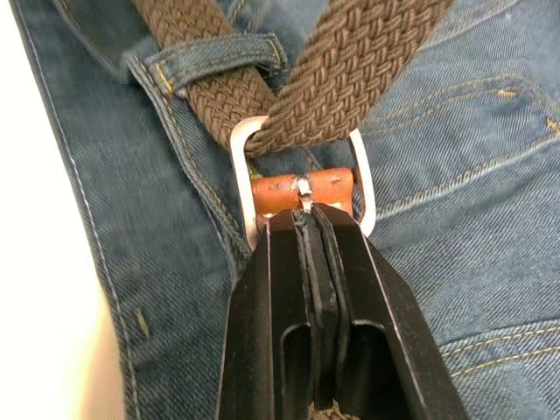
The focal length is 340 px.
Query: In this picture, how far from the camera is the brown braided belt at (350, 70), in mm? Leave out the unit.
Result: 85
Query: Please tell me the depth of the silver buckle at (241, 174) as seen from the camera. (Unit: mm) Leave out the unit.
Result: 99
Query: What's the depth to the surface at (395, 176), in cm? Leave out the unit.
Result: 12.8
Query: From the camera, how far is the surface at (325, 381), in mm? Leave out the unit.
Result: 64
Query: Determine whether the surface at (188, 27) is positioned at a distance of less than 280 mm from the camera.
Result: Yes.
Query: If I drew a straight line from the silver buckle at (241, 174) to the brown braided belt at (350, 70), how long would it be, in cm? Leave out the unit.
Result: 4.0
